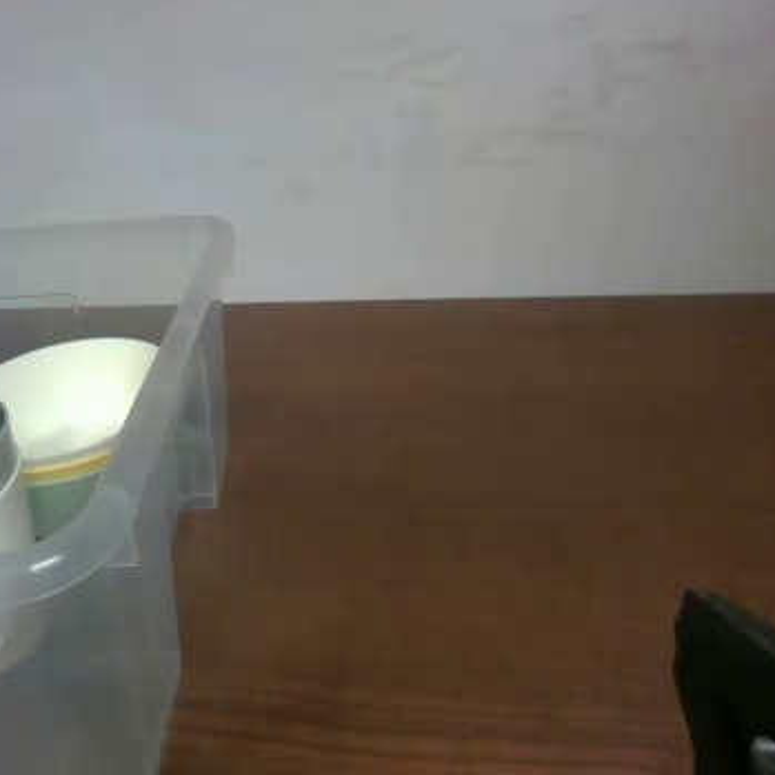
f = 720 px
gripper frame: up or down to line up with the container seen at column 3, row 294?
down
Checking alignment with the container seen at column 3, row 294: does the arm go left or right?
left
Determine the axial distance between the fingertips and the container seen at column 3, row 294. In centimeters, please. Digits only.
33.5
